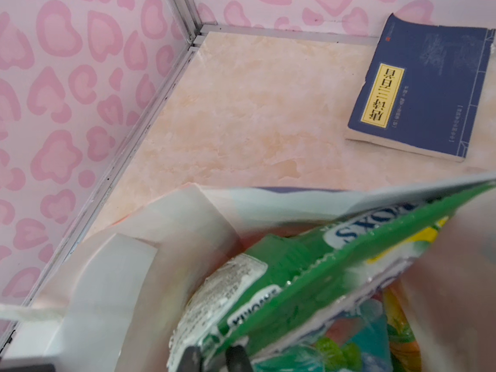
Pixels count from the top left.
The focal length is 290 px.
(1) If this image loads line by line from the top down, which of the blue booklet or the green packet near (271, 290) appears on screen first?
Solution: the blue booklet
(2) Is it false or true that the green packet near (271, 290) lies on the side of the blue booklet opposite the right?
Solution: true
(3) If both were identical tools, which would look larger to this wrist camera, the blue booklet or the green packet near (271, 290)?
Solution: the green packet
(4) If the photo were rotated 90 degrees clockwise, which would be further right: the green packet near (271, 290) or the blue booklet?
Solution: the blue booklet
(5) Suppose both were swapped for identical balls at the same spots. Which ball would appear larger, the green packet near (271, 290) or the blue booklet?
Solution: the green packet
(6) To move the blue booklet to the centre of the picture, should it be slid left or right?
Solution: left
